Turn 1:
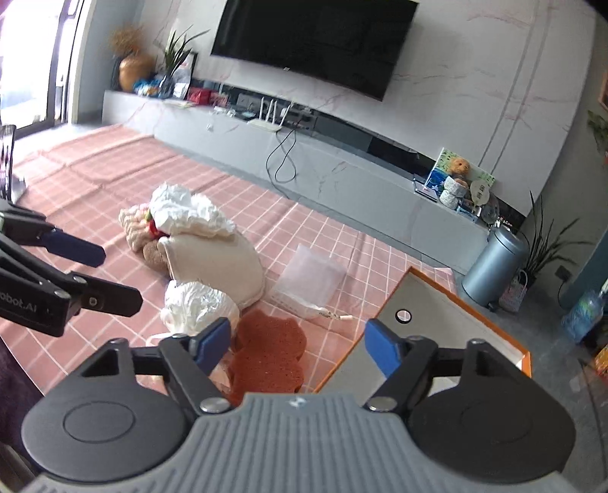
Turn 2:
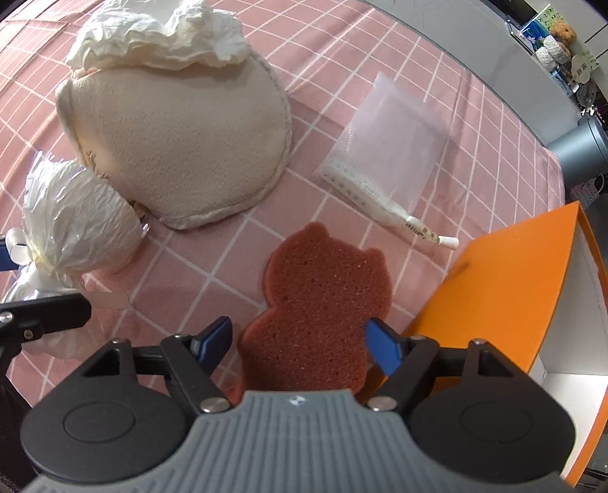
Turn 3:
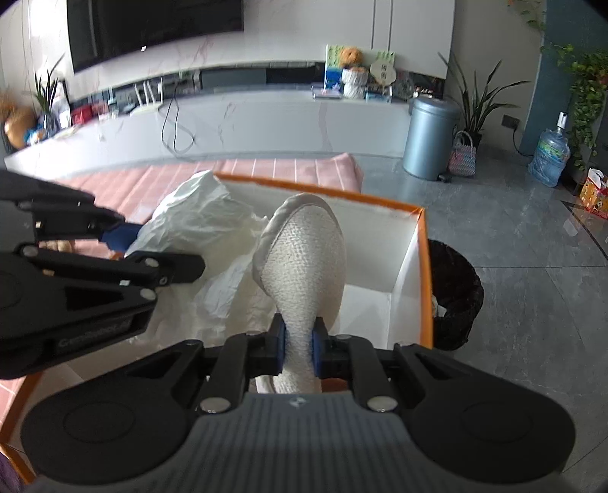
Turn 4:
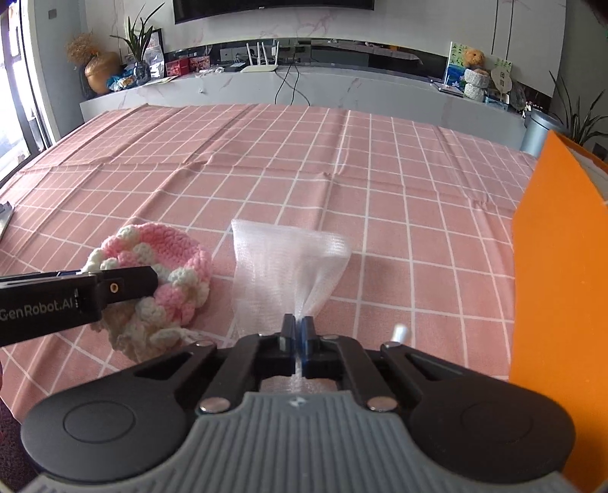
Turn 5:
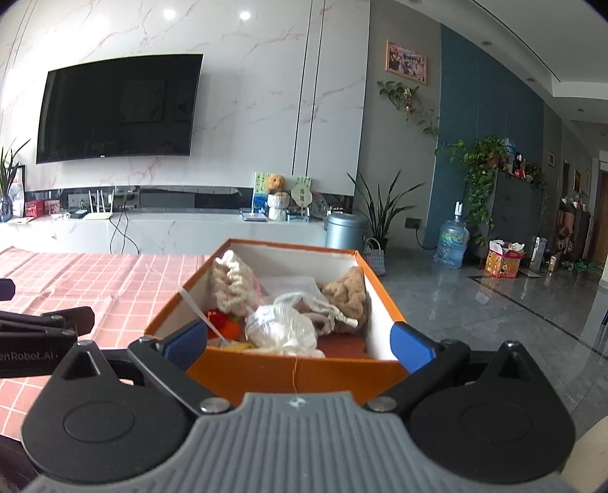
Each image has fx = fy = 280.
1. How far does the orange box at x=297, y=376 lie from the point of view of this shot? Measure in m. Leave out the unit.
0.187
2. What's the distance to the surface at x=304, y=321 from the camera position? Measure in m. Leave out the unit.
0.297
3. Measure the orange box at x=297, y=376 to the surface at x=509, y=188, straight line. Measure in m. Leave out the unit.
2.912
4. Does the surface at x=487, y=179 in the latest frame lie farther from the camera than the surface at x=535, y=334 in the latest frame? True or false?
true
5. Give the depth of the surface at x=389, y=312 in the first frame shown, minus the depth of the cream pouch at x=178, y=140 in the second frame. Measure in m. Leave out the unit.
0.245
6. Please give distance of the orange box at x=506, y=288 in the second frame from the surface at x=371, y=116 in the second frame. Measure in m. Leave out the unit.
0.177
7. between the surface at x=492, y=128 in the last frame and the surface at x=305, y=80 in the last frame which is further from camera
surface at x=492, y=128 in the last frame
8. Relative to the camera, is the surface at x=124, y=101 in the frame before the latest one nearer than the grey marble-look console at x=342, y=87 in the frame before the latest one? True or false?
false
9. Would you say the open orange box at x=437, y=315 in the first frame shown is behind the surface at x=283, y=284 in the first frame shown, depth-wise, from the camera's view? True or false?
false
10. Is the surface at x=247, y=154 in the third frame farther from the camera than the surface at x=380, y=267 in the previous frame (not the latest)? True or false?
true
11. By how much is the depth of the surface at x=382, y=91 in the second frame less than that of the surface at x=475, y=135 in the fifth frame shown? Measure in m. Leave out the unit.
2.009
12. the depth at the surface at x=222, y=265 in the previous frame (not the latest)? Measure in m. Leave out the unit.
0.210
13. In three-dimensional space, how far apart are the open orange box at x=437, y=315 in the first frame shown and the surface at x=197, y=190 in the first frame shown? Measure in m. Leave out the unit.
0.516
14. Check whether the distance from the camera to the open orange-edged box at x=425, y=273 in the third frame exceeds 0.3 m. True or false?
false
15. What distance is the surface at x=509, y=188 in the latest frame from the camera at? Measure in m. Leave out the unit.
2.148
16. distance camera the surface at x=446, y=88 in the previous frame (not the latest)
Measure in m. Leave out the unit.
1.191
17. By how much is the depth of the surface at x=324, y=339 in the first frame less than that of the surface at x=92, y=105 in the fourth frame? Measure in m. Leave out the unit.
1.311
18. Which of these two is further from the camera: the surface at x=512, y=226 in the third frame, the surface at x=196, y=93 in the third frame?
surface at x=196, y=93 in the third frame
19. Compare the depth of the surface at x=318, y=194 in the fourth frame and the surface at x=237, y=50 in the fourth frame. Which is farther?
surface at x=237, y=50 in the fourth frame
